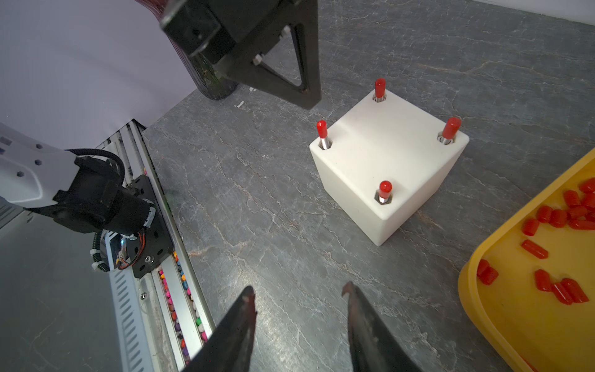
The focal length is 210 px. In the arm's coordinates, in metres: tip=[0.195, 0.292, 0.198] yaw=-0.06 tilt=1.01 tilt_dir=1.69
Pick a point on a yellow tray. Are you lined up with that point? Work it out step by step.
Yellow tray: at (476, 258)
Spot straight below the gripper: (340, 306)
Gap right in the image ≈ 0.127 m
Gap up in the image ≈ 0.035 m
Image right, in the arm's axes = (cos(yaw), sin(yaw)) = (cos(-0.06), sin(-0.06)) = (0.998, -0.060)
Image up, in the arm's axes = (-sin(yaw), cos(yaw)) = (0.060, 0.998)
Move = gap right * image right + gap up * image up = 0.127 * (0.998, -0.060) + 0.035 * (0.060, 0.998) = (0.129, 0.027) m
New position = tip + move = (0.195, 0.292) + (0.129, 0.027) = (0.324, 0.319) m
Length of the move = sqrt(0.129^2 + 0.027^2) = 0.132 m
Lined up (within 0.02 m)? 0.132 >= 0.02, so no
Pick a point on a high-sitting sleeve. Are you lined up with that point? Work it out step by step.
High-sitting sleeve: at (321, 128)
Spot straight below the gripper: (340, 306)
Gap right in the image ≈ 0.007 m, ignoring height (the point only appears left of the landing spot because of the viewpoint)
Gap up in the image ≈ 0.138 m
Image right, in the arm's axes = (cos(yaw), sin(yaw)) = (cos(-0.06), sin(-0.06)) = (0.998, -0.060)
Image up, in the arm's axes = (-sin(yaw), cos(yaw)) = (0.060, 0.998)
Move = gap right * image right + gap up * image up = 0.007 * (0.998, -0.060) + 0.138 * (0.060, 0.998) = (0.015, 0.137) m
New position = tip + move = (0.195, 0.292) + (0.015, 0.137) = (0.210, 0.429) m
Length of the move = sqrt(0.015^2 + 0.137^2) = 0.138 m
Lined up (within 0.02 m)? 0.138 >= 0.02, so no
